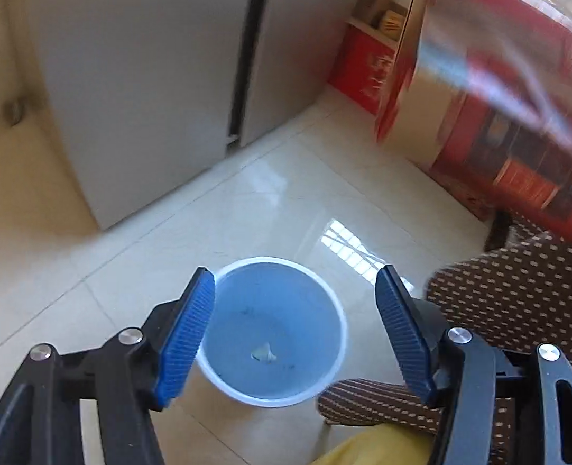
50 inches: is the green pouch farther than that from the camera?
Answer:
I can't see the green pouch here.
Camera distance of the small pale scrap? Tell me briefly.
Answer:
Relative to the camera, the small pale scrap sits at a depth of 26.7 inches.
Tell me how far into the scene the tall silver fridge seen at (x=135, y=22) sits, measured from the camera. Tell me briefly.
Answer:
Looking through the camera, the tall silver fridge seen at (x=135, y=22) is about 15.1 inches away.
